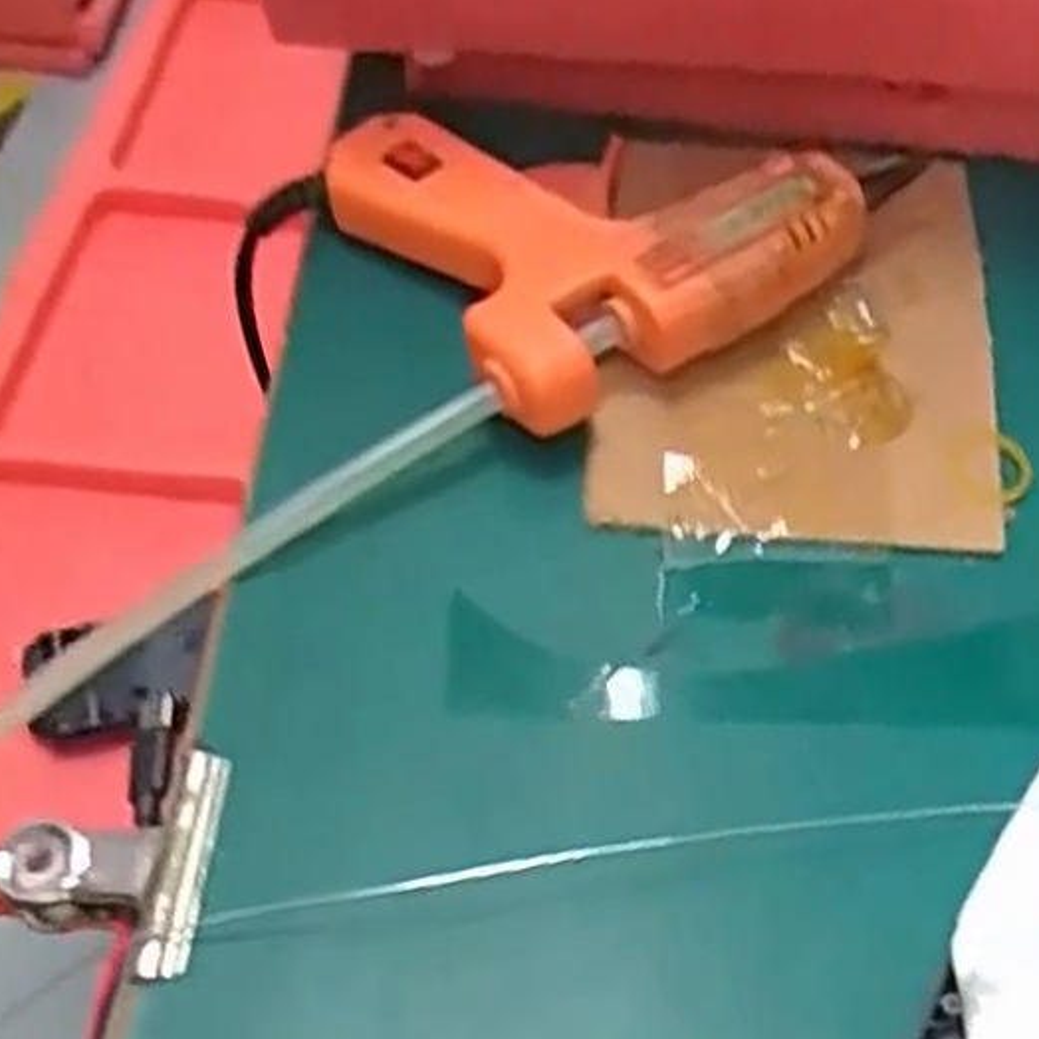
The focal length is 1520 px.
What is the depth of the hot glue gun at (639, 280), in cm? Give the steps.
Opposite edges: (323, 190), (865, 239)
True size ≈ 14.3 cm
Size in the image = √((865 − 323)² + (239 − 190)²) = 544 px
Depth = focal length × true size ÷ size in the image = 1520 × 14.3 ÷ 544 = 40.0 cm
